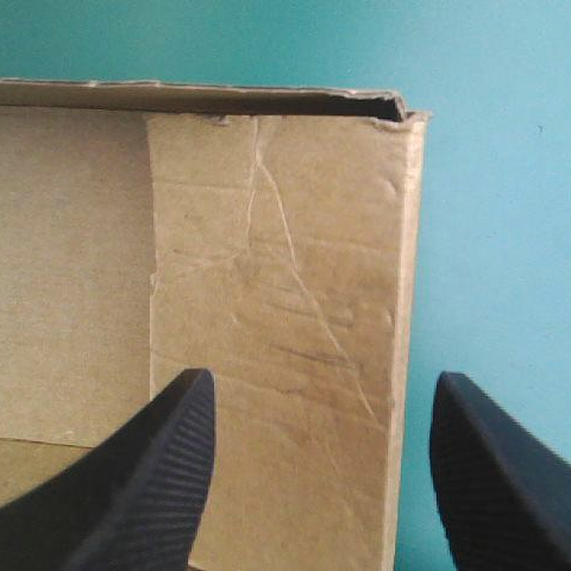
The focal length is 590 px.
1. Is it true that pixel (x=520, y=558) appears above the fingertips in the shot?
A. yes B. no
B
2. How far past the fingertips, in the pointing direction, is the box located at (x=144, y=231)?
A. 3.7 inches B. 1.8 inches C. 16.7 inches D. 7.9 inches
D
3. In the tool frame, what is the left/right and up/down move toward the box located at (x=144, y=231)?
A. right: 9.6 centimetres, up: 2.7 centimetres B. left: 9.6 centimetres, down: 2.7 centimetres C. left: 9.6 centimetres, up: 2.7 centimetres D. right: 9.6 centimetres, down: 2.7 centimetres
B
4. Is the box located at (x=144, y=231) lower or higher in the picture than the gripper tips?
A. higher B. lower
A
